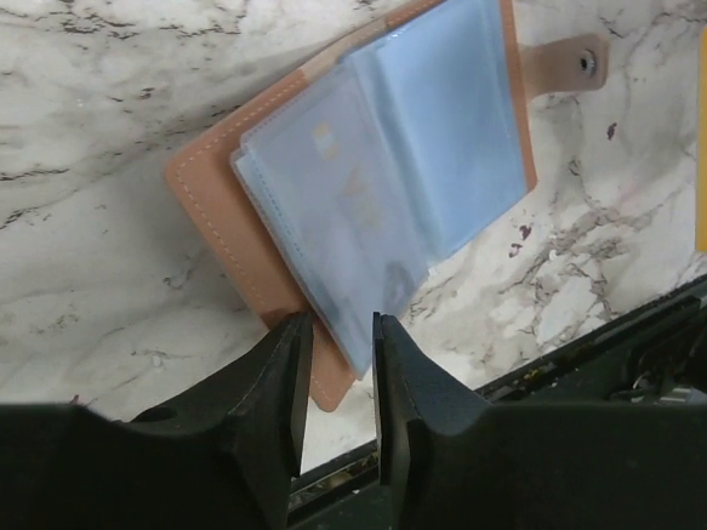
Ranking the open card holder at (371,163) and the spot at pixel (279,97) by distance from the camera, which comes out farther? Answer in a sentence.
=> Between the open card holder at (371,163) and the spot at pixel (279,97), the more distant from the lens is the open card holder at (371,163).
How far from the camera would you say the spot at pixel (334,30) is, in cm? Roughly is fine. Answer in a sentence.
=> From where the picture was taken, the spot at pixel (334,30) is about 16 centimeters away.
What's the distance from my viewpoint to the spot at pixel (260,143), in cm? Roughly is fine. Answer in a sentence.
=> The distance from the camera to the spot at pixel (260,143) is 13 centimeters.
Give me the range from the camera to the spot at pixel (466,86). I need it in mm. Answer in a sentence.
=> In camera coordinates, the spot at pixel (466,86) has a depth of 183 millimeters.
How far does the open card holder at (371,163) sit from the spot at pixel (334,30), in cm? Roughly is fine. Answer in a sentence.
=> A straight line from the spot at pixel (334,30) to the open card holder at (371,163) would be 5 centimeters long.
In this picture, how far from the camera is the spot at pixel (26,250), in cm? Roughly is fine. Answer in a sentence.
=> The estimated depth of the spot at pixel (26,250) from the camera is 14 centimeters.
